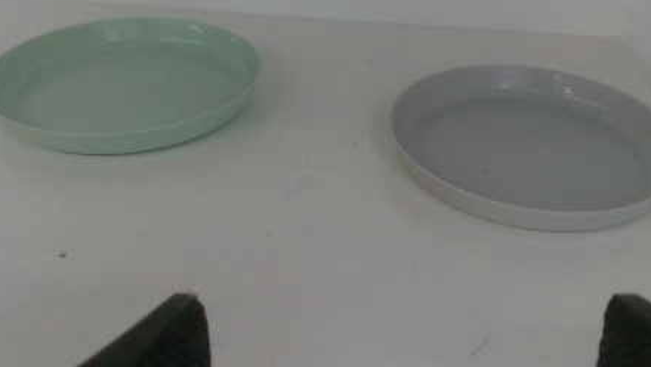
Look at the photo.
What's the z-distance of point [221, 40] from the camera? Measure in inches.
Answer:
22in
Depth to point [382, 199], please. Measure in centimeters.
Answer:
40cm
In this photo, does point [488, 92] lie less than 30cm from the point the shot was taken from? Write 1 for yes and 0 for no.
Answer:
0
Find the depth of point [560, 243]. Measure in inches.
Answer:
14in
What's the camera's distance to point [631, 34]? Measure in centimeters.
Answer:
60cm
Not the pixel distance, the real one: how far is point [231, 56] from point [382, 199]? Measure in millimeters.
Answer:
212mm
